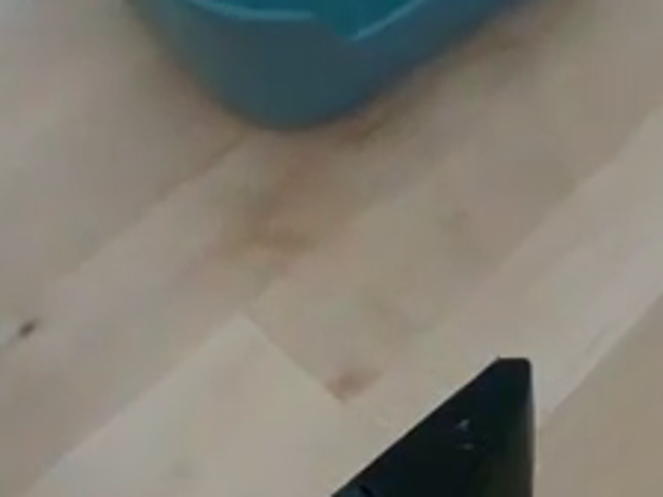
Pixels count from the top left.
**Question:** Who's farther from the camera here, the surface at (593,365) or the surface at (78,48)?
**Answer:** the surface at (78,48)

**Question:** Distance of the surface at (4,1) from the lens?
**Answer:** approx. 37 centimeters

**Question:** Work out how far the surface at (279,57) is from the camera's viewpoint.
**Answer:** approx. 29 centimeters

**Question:** Quick one: depth of the surface at (226,326)?
**Answer:** approx. 31 centimeters

